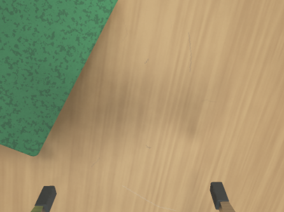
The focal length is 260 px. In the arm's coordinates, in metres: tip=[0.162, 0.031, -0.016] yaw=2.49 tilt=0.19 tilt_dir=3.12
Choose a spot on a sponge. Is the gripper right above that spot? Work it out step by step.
Sponge: pixel (19, 45)
Going straight down, the gripper lands at: (127, 159)
Error right in the picture ≈ -0.055 m
Error up in the picture ≈ 0.090 m
Picture right, in the arm's axes = (cos(yaw), sin(yaw)) = (cos(2.49), sin(2.49)) = (-0.795, 0.606)
Picture up, in the arm's axes = (-sin(yaw), cos(yaw)) = (-0.606, -0.795)
Move = error right × picture right + error up × picture up = -0.055 × (-0.795, 0.606) + 0.090 × (-0.606, -0.795) = (-0.011, -0.105) m
New position = tip + move = (0.162, 0.031) + (-0.011, -0.105) = (0.151, -0.074) m
Length of the move = √((-0.011)² + (-0.105)²) = 0.106 m
Lined up (within 0.02 m)? 0.106 ≥ 0.02, so no
